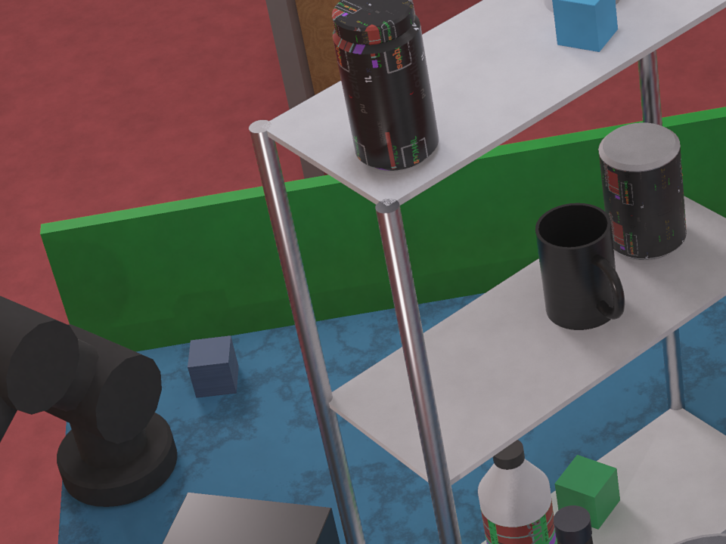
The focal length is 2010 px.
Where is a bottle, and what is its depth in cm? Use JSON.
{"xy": [516, 501], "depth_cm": 189.4}
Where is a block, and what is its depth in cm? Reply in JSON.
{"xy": [213, 366], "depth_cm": 226.4}
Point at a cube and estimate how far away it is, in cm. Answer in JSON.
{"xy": [589, 488], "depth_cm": 201.1}
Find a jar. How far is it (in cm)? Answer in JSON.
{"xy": [385, 82], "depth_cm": 148.3}
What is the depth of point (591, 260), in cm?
176.8
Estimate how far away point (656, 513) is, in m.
2.033
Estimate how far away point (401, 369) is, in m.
1.813
